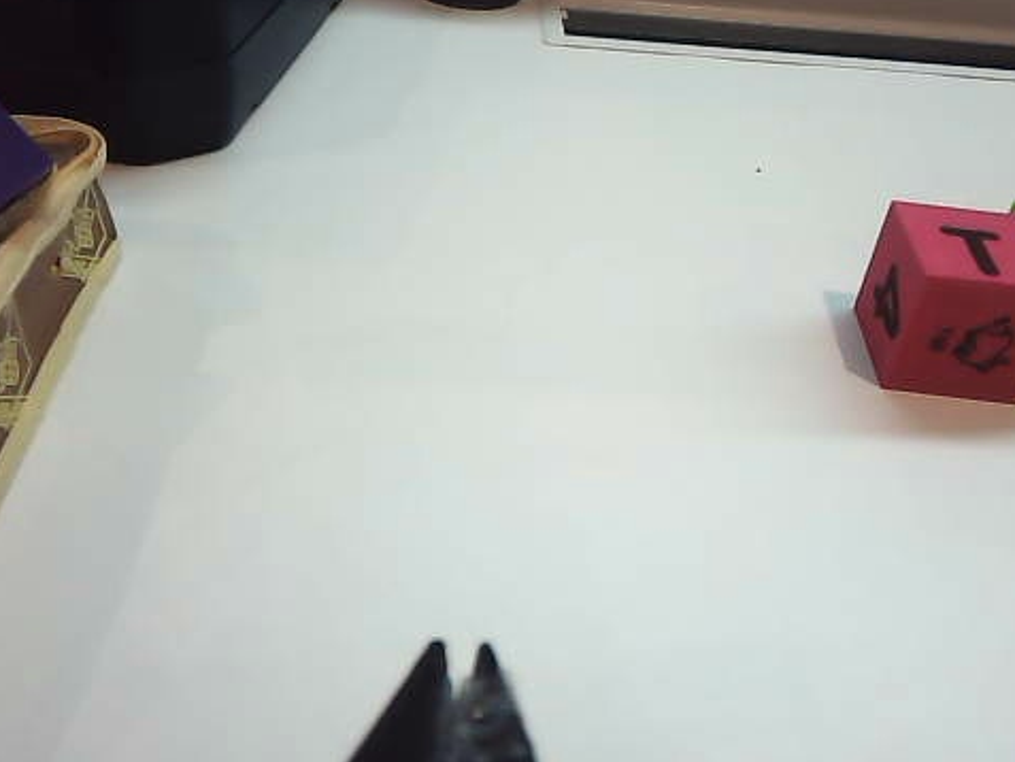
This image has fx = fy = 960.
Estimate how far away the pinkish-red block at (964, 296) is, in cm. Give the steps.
Actual size ≈ 6.7 cm
Edges: (953, 394), (975, 212)
Apparent size = √((975 − 953)² + (394 − 212)²) = 183 px
Distance = focal length × actual size / apparent size = 960 × 6.7 / 183 = 35.1 cm
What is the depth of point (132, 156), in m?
0.420
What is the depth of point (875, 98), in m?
0.576
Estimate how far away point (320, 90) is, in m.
0.507
